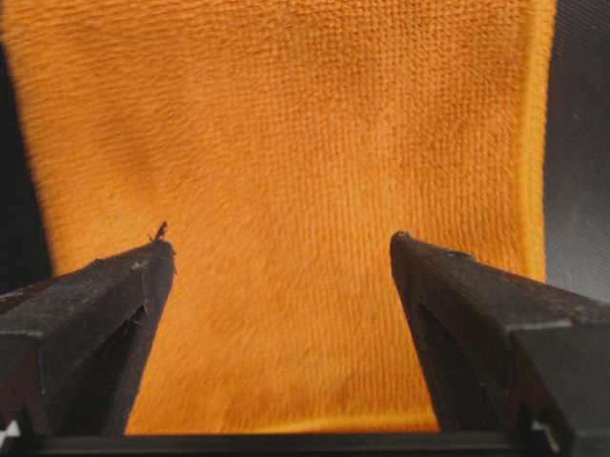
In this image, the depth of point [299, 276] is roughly 18.2 centimeters.
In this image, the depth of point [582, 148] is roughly 17.4 centimeters.
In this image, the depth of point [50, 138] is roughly 17.7 centimeters.
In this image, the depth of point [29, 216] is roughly 18.4 centimeters.
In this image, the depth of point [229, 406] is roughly 19.1 centimeters.
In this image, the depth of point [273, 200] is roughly 17.6 centimeters.
